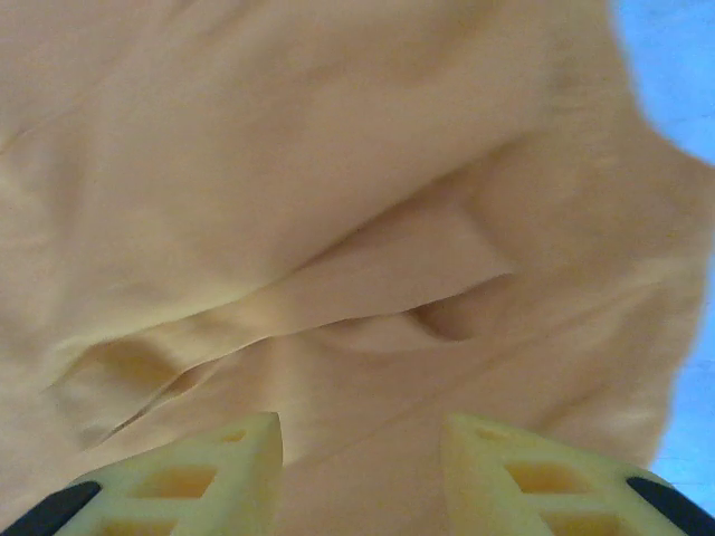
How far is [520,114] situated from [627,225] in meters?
0.05

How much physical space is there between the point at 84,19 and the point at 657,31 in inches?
7.74

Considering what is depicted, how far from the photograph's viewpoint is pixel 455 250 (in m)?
0.15

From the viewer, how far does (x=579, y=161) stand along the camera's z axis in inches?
5.75

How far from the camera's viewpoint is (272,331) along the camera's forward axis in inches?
6.27

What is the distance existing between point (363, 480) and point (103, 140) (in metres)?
0.16

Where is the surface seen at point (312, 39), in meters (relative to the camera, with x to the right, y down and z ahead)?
(-0.014, -0.079, 0.150)

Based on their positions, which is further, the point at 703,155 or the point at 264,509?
the point at 703,155

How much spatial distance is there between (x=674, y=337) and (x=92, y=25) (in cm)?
23.3

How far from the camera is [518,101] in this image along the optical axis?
0.15 metres

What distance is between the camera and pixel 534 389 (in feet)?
0.51

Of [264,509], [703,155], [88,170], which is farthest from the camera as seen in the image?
[88,170]

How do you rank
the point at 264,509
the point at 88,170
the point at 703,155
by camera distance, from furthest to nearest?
the point at 88,170, the point at 703,155, the point at 264,509

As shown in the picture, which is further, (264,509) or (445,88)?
(445,88)

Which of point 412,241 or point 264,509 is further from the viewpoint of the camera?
point 412,241

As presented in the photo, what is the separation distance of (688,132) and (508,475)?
0.448 ft

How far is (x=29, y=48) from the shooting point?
16.1 centimetres

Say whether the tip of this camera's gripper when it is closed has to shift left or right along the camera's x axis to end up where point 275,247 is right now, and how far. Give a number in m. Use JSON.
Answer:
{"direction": "left", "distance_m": 0.028}

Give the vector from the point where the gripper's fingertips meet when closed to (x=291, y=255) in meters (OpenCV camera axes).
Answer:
(-0.022, -0.040, 0.057)

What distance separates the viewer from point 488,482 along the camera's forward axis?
6.2 centimetres

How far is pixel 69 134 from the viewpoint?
162 mm

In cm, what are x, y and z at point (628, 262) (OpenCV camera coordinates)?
(9.4, -0.2, 14.8)

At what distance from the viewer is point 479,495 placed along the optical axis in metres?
0.06

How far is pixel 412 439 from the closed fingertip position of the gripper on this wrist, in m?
0.08

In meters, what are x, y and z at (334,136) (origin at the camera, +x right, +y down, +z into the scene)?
(-0.006, -0.045, 0.148)

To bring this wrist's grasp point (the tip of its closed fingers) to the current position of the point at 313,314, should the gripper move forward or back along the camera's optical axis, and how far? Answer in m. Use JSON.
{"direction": "forward", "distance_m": 0.064}

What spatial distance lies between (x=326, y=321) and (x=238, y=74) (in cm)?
9.2
